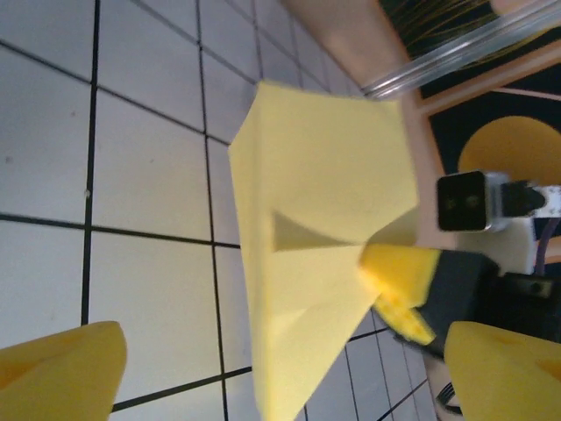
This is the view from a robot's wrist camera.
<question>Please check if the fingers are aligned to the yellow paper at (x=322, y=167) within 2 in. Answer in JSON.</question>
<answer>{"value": true}</answer>
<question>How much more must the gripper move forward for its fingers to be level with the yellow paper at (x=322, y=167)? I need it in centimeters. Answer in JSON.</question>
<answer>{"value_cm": 11.9}</answer>
